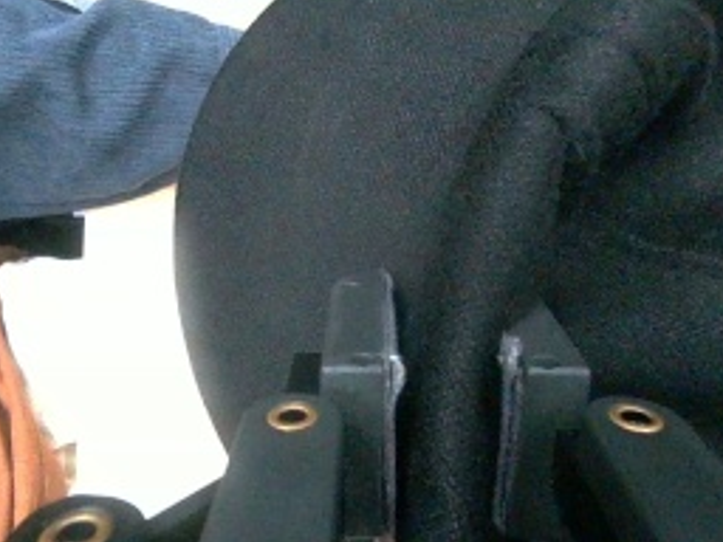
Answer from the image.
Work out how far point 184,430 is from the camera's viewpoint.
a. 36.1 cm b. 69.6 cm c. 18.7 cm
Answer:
a
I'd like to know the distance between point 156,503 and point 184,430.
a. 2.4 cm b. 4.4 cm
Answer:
b
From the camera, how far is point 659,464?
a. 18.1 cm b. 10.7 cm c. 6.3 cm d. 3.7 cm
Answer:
c
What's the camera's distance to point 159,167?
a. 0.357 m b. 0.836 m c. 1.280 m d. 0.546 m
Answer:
a
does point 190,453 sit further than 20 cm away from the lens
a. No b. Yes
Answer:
b
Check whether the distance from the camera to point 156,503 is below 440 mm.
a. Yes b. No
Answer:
a
